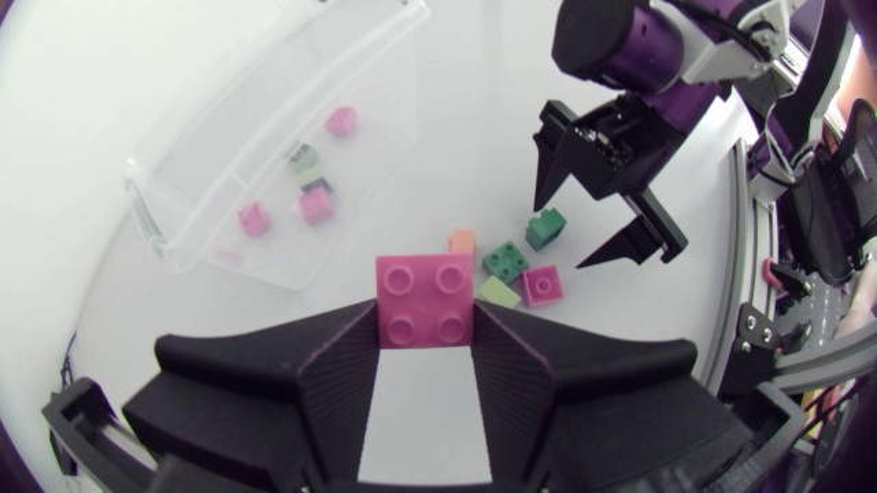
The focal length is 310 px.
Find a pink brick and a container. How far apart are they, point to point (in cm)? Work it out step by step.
Pink brick: at (425, 281), depth: about 9.9 cm
Container: at (318, 56), depth: about 33.3 cm
Difference across the image: about 26.4 cm
Depth difference = 33.3 - 9.9 = 23.4 cm
Total distance = sqrt(difference across the image^2 + depth difference^2) = sqrt(26.4^2 + 23.4^2) = 35.3 cm
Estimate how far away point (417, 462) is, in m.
0.213
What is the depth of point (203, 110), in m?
0.243
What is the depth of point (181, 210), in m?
0.240
